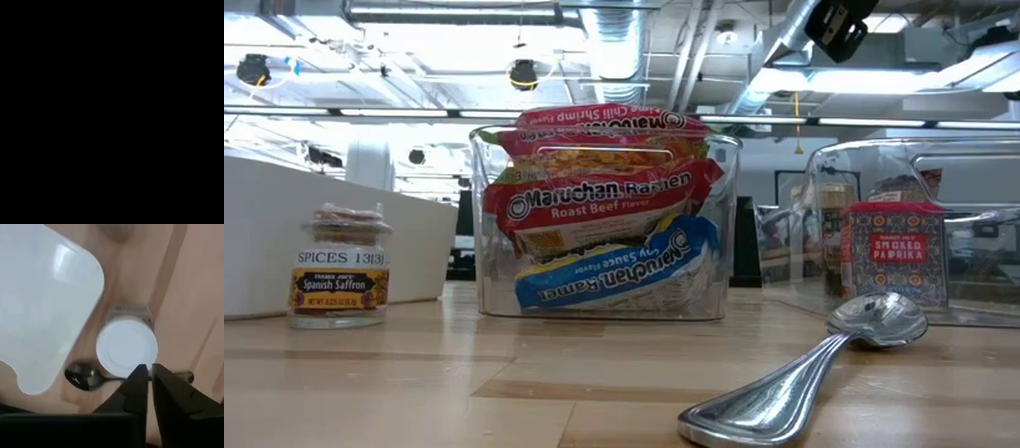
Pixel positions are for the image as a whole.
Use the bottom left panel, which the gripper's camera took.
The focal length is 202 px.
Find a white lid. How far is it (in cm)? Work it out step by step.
Position in the image: (126, 346)
Edges: (98, 356), (154, 336)
Span in pixels = sqrt((154 - 98)**2 + (356 - 336)**2) = 59 px
Actual span ~ 4.3 cm
Distance from the camera = focal length * actual span / span in pixels = 202 * 4.3 / 59 = 14.7 cm
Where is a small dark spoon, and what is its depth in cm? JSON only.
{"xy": [85, 376], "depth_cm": 26.4}
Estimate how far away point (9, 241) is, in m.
0.223
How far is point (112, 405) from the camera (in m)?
0.062
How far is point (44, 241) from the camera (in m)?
0.223
